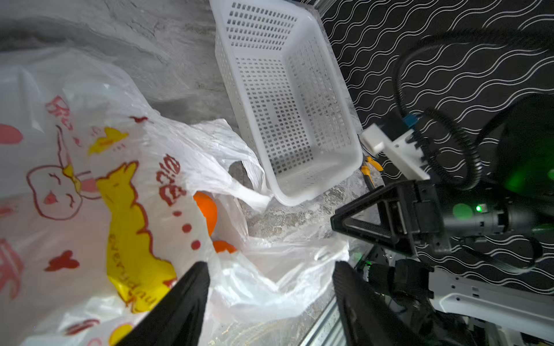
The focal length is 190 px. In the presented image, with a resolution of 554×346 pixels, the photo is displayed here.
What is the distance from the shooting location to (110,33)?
292 mm

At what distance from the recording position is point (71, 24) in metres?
0.27

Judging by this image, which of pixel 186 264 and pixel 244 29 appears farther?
pixel 244 29

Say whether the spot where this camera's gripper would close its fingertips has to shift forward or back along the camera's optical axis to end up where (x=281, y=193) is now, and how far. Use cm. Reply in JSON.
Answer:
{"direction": "forward", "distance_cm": 19.4}

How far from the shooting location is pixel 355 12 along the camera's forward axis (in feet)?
2.12

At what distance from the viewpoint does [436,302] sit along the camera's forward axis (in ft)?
1.22

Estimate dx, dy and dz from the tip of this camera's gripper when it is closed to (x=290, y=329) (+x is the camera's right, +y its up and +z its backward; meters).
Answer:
(0.034, -0.242, -0.270)

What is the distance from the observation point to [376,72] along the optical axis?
0.64m

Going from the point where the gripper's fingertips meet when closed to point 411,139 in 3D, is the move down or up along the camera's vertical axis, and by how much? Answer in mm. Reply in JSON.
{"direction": "up", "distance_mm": 76}

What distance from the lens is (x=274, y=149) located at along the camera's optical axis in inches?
16.94

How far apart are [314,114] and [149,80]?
351 mm

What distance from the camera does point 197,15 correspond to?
38.6 centimetres

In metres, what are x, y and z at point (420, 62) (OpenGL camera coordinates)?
(0.420, 0.269, -0.549)

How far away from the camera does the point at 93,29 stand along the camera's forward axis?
0.28 metres

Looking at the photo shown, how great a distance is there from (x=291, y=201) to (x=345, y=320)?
21.4 cm

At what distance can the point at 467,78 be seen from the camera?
0.48m

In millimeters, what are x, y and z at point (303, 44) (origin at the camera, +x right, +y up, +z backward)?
(76, 275, -478)

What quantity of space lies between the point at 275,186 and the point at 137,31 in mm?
325

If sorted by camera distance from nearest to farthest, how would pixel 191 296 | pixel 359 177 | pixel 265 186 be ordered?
pixel 191 296, pixel 265 186, pixel 359 177

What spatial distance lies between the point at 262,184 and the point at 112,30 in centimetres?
31.7

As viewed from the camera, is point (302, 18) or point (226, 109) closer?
point (226, 109)

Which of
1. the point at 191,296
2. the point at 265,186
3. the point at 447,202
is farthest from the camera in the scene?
the point at 265,186

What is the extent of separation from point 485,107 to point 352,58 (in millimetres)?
390

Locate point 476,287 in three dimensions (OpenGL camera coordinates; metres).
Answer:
(0.369, -0.210, -0.351)

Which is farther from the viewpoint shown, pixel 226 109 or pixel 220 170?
pixel 226 109

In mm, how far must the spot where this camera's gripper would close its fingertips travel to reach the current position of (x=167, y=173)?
124

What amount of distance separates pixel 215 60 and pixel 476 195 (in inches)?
17.19
